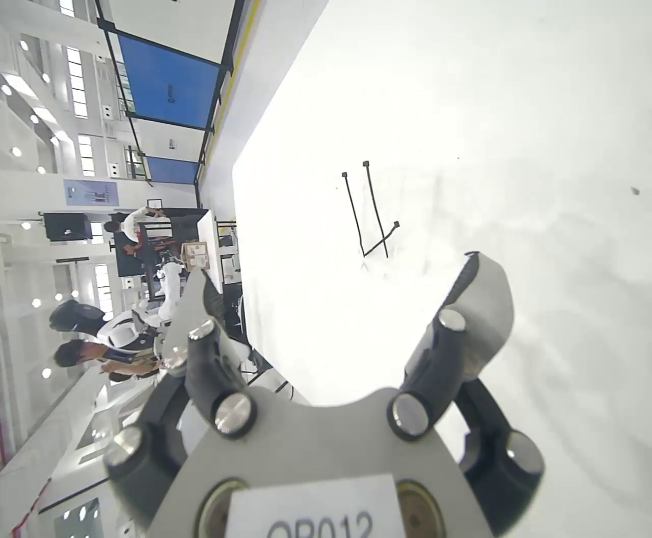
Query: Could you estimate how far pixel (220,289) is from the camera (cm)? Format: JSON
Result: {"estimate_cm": 151}
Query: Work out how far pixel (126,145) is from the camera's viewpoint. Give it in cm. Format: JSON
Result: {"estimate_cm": 424}
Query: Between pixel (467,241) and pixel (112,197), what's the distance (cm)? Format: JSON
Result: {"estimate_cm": 593}
